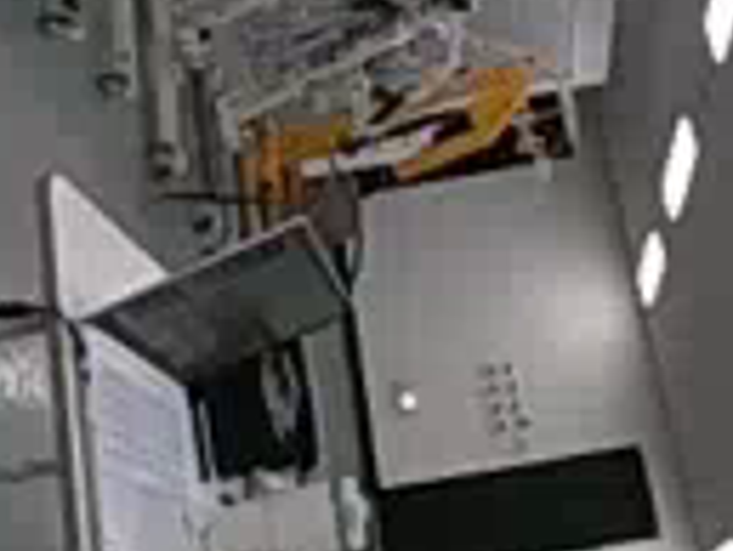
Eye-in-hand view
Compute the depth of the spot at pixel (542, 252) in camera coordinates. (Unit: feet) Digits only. 27.8
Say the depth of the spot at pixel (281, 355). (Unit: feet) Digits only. 5.5
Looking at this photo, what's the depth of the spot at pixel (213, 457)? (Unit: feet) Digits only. 5.4
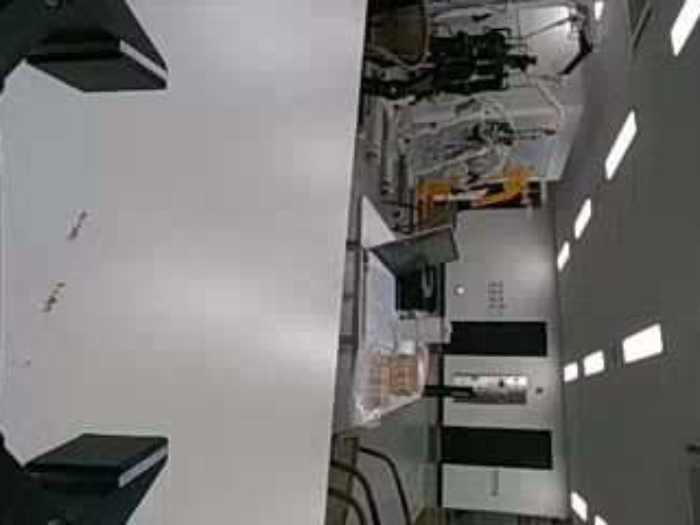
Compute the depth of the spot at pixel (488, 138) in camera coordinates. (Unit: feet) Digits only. 13.9
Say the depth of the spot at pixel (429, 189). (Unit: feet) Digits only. 22.7
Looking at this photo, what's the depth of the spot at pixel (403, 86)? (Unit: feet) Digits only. 11.3
